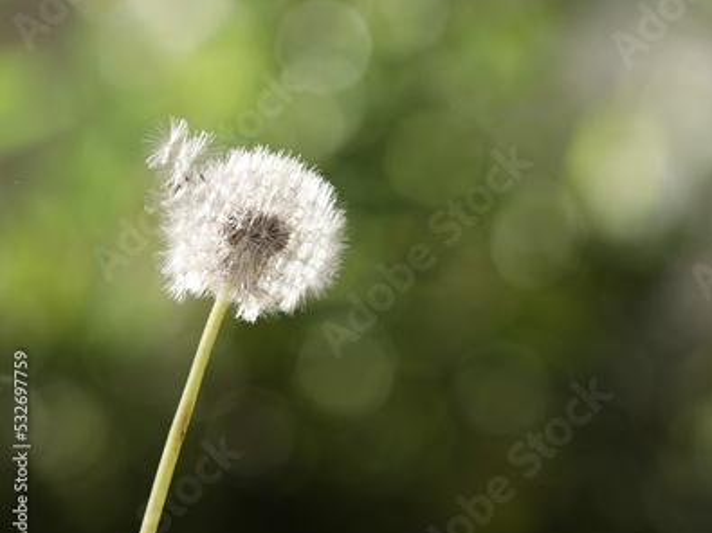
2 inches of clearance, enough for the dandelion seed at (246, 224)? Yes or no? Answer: Yes.
